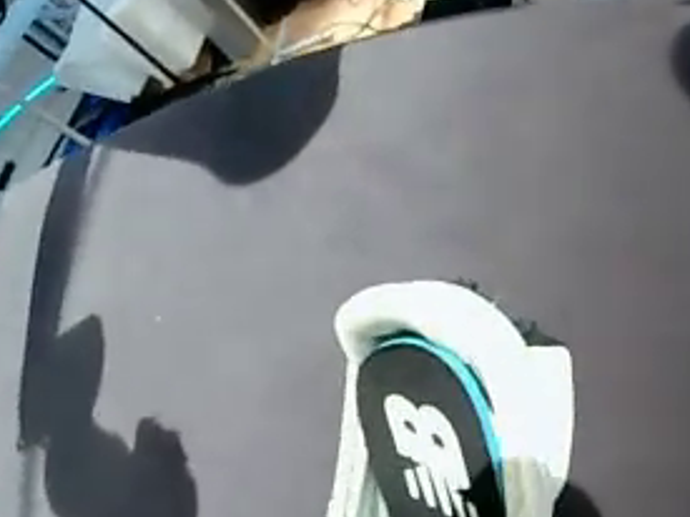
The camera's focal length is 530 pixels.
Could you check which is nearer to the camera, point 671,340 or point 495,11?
Point 671,340.

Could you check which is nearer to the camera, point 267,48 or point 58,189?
Point 58,189.

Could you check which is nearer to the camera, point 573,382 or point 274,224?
Point 573,382.

